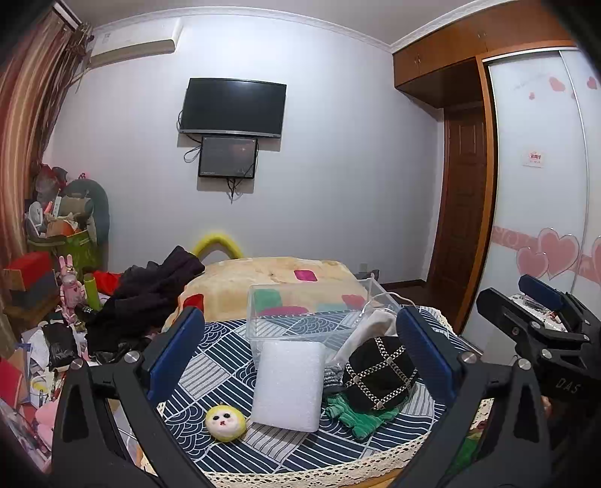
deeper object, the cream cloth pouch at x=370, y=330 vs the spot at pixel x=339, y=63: The spot at pixel x=339, y=63
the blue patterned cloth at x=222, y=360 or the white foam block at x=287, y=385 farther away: The blue patterned cloth
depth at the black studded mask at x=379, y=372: 0.24 m
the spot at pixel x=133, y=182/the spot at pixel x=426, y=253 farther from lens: The spot at pixel x=426, y=253
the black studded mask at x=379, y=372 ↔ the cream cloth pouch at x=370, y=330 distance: 0.06 m
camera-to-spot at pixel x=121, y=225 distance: 1.33 m
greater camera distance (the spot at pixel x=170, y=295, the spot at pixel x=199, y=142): The spot at pixel x=199, y=142
